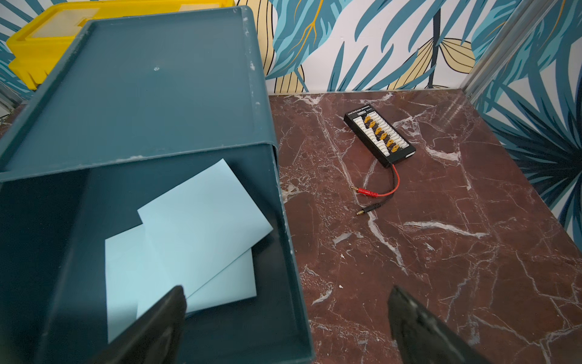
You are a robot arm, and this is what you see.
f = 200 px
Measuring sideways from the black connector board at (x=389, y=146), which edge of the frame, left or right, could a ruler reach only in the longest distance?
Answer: Left
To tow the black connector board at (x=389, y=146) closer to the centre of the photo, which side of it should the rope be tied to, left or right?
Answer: Left
